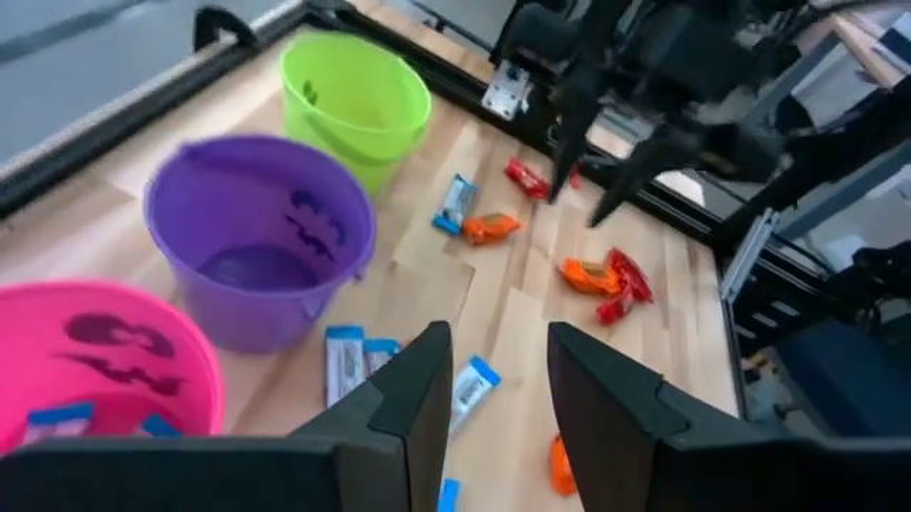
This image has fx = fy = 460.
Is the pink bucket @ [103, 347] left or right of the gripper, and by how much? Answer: left 227 millimeters
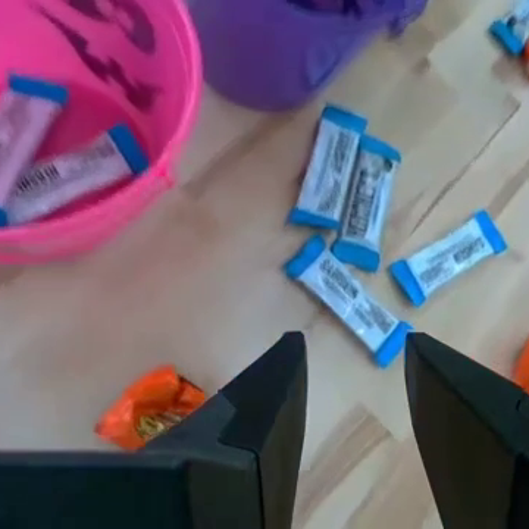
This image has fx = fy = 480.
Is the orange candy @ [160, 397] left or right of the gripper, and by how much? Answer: left 94 millimeters
